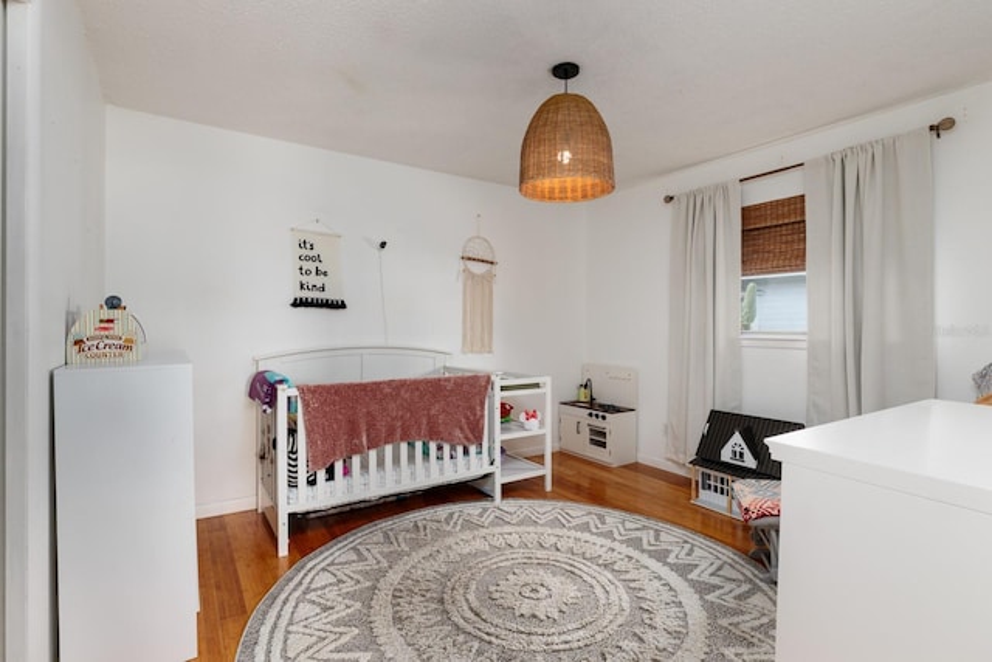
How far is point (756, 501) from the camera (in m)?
2.287
